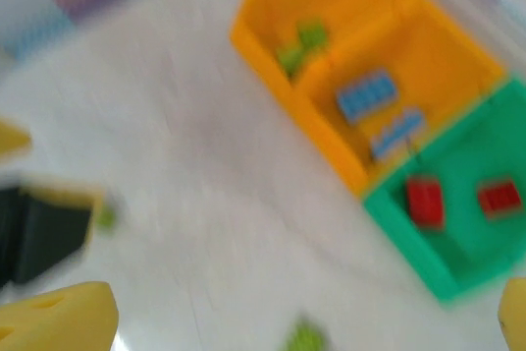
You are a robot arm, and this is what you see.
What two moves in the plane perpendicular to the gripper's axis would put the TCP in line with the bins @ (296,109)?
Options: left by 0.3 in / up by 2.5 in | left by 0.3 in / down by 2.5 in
left by 0.3 in / down by 2.5 in
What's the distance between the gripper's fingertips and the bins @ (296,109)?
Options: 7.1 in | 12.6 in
12.6 in
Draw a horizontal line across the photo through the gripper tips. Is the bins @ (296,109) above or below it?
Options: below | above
above
